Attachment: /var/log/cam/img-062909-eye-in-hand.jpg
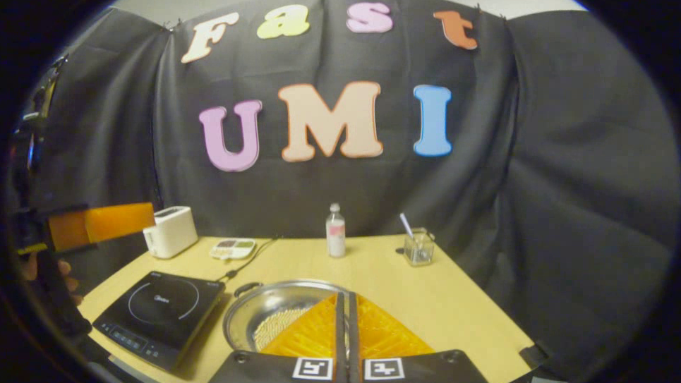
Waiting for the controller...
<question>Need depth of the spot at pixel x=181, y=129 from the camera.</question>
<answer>76.6 centimeters</answer>
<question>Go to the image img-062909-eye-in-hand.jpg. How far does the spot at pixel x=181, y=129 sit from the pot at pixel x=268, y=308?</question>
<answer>87.4 centimeters</answer>
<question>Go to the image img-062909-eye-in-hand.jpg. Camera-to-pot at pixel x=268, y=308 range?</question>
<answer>41.0 centimeters</answer>
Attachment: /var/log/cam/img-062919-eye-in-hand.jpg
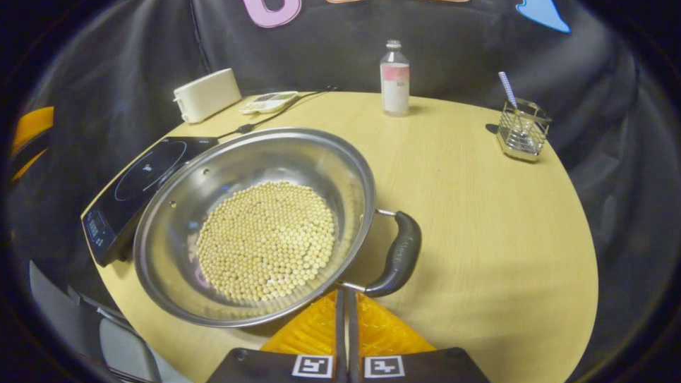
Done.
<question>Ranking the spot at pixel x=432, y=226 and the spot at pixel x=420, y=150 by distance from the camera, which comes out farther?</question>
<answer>the spot at pixel x=420, y=150</answer>
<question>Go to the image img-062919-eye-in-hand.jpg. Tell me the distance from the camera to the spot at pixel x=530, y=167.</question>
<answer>30.1 centimeters</answer>
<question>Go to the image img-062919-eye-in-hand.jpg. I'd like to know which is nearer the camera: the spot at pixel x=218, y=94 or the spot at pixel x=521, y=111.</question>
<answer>the spot at pixel x=521, y=111</answer>
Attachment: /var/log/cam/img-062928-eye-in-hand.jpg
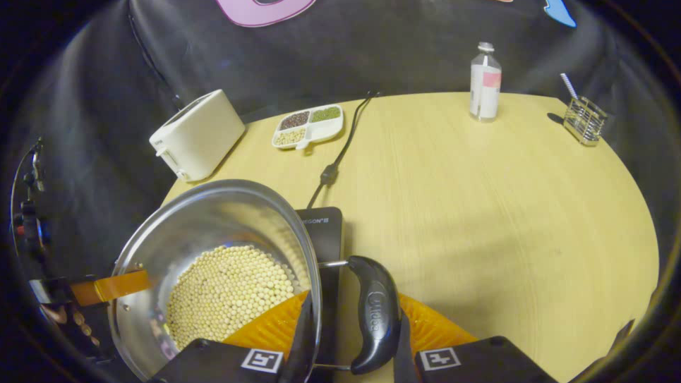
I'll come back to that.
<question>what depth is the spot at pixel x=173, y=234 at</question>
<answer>21.5 centimeters</answer>
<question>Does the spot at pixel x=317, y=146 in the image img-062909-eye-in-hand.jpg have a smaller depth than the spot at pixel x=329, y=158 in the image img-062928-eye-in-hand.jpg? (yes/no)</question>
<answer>no</answer>
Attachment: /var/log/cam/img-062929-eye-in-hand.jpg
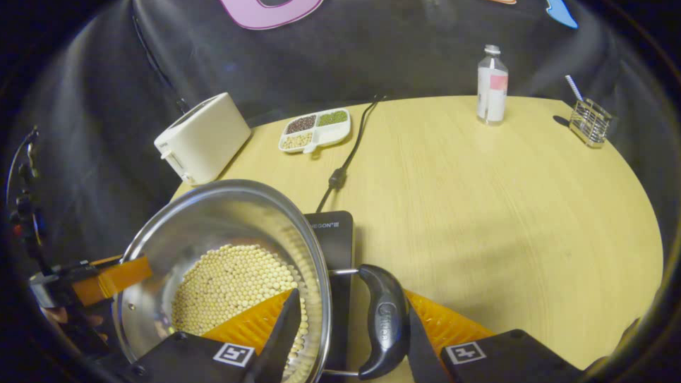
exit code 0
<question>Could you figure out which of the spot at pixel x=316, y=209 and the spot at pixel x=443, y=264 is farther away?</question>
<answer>the spot at pixel x=316, y=209</answer>
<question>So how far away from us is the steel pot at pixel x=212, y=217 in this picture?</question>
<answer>22.0 centimeters</answer>
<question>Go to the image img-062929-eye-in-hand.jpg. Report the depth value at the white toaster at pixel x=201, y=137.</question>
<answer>38.1 centimeters</answer>
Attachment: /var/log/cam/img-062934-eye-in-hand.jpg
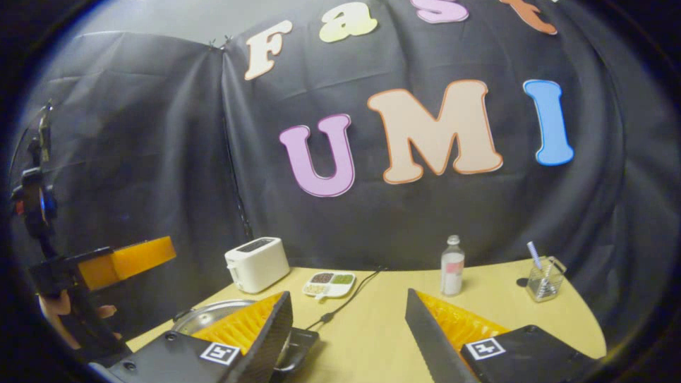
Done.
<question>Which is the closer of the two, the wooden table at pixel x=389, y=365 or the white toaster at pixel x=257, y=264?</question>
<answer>the wooden table</answer>
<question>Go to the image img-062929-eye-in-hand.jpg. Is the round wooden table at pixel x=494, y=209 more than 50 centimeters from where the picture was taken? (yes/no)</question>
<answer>no</answer>
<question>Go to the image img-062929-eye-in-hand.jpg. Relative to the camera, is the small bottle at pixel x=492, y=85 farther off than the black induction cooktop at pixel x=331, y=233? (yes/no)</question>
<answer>yes</answer>
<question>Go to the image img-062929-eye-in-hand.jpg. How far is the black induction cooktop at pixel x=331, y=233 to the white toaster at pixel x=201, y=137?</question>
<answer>35.5 centimeters</answer>
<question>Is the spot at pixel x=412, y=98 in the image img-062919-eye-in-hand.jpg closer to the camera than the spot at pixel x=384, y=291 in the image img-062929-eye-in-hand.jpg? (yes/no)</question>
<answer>no</answer>
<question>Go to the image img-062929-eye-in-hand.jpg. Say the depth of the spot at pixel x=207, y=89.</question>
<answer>53.1 centimeters</answer>
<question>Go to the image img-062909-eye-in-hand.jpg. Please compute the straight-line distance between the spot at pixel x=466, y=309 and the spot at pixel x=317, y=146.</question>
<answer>74.2 centimeters</answer>
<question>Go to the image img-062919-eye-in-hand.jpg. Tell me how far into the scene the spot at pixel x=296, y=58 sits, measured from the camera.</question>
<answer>61.7 centimeters</answer>
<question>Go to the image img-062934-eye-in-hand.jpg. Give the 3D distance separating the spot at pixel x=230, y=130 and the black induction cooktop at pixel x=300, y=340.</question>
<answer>93.9 centimeters</answer>
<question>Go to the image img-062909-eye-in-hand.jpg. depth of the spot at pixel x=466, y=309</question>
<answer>40.4 centimeters</answer>
